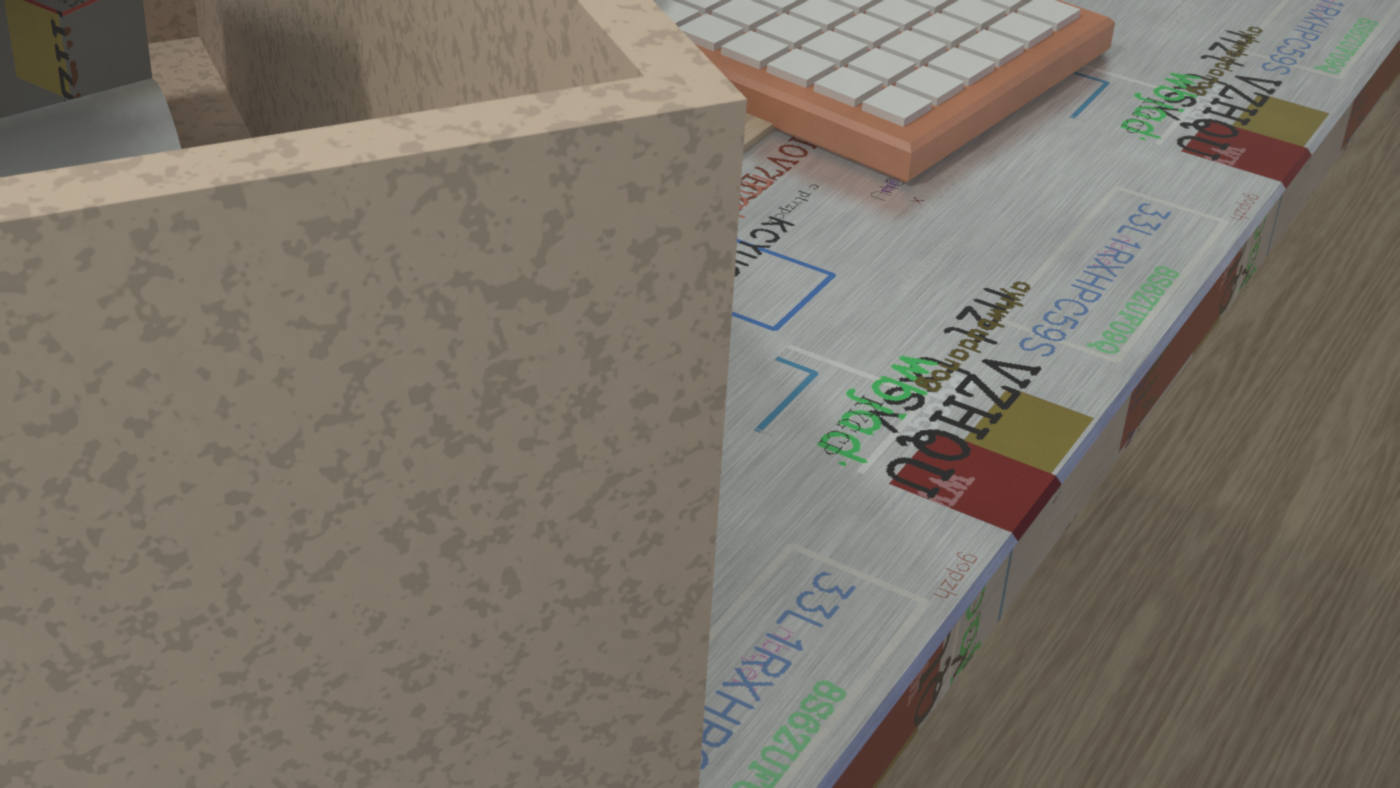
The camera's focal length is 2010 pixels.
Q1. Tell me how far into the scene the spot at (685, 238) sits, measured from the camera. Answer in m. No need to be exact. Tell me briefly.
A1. The spot at (685, 238) sits 0.31 meters from the camera.

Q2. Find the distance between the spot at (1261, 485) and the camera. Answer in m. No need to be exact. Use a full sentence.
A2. The z-distance from the camera to the spot at (1261, 485) is 1.79 meters.

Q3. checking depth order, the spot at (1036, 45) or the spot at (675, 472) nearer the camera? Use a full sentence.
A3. Looking at the spot at (1036, 45) and the spot at (675, 472), what sits nearer the lens is the spot at (675, 472).

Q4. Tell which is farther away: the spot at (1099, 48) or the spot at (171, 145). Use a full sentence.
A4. Between the spot at (1099, 48) and the spot at (171, 145), the one lying at greater depth is the spot at (1099, 48).

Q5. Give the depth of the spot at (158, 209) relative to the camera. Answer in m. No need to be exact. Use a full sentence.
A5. Along the camera's viewing axis, the spot at (158, 209) is 0.27 meters out.

